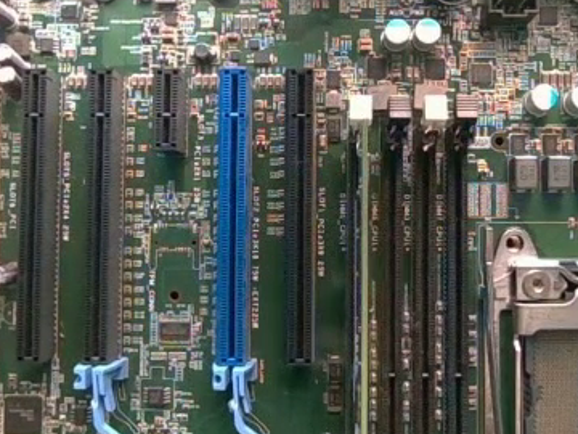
[request] What depth does the camera see pixel column 323, row 39 at? In mm, please.
[reply] 203
[request] Give the depth of the dark green printed motherboard at column 466, row 61 relative to the camera. In mm, please.
[reply] 200
[request] I'd like the distance from the camera to pixel column 419, row 368. In mm, please.
[reply] 195
[request] Check whether the distance from the camera to pixel column 554, row 176 exceeds 100 millimetres. Answer yes or no.
[reply] Yes.
